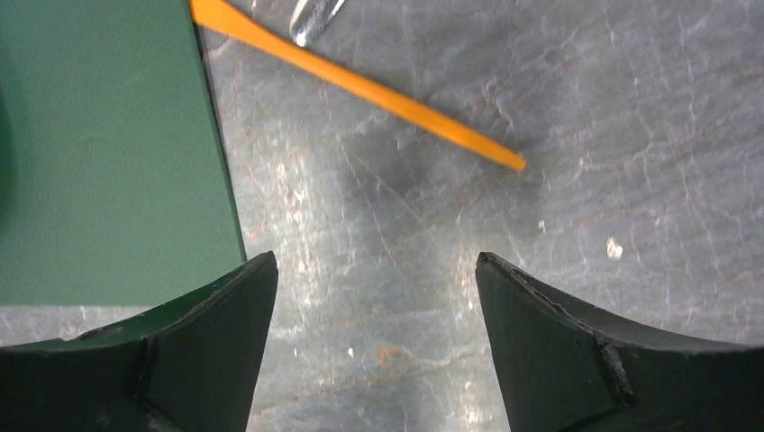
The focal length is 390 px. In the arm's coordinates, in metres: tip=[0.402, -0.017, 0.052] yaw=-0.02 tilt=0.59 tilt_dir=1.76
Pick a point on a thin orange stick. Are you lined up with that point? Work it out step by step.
Thin orange stick: pixel (231, 22)
Going straight down, the gripper lands at: (389, 225)
Offset right in the image ≈ -0.069 m
Offset up in the image ≈ 0.092 m
Image right, in the arm's axes = (cos(yaw), sin(yaw)) = (cos(-0.02), sin(-0.02)) = (1.000, -0.020)
Image up, in the arm's axes = (-sin(yaw), cos(yaw)) = (0.020, 1.000)
Move = offset right × image right + offset up × image up = -0.069 × (1.000, -0.020) + 0.092 × (0.020, 1.000) = (-0.067, 0.093) m
Target = tip + move = (0.402, -0.017) + (-0.067, 0.093) = (0.335, 0.076) m
Distance to move = √((-0.067)² + 0.093²) = 0.115 m
Lined up (within 0.02 m)? 0.115 ≥ 0.02, so no
